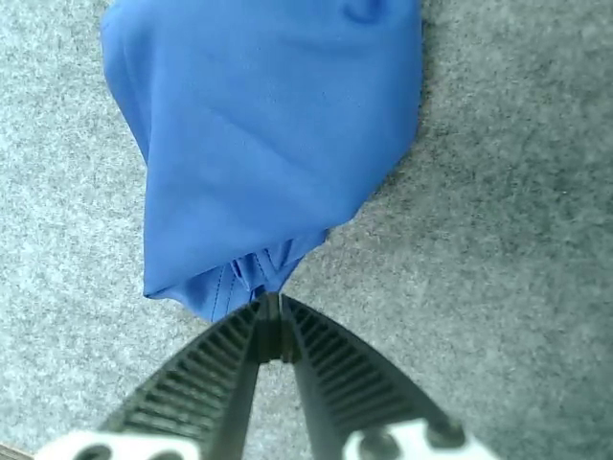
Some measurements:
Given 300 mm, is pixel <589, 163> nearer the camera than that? yes
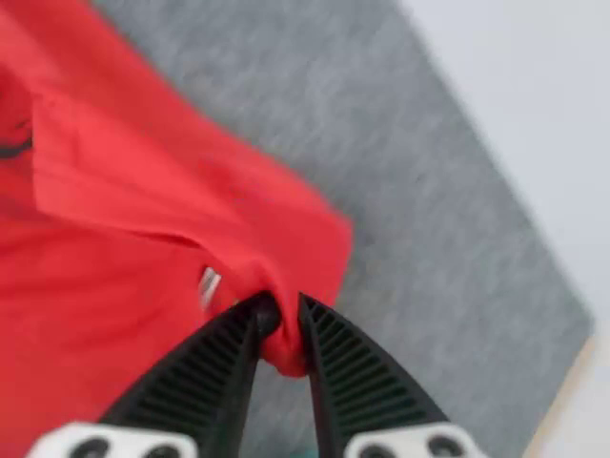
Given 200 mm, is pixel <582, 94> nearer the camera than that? no
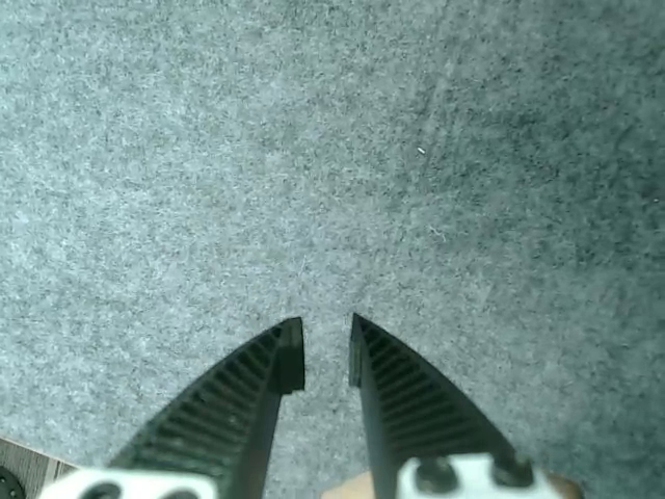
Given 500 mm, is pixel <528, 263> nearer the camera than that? yes
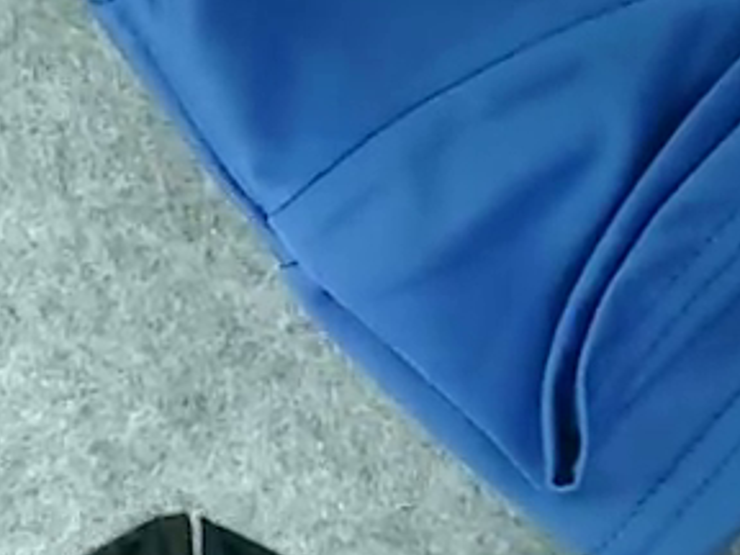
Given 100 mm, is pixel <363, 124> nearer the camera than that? no
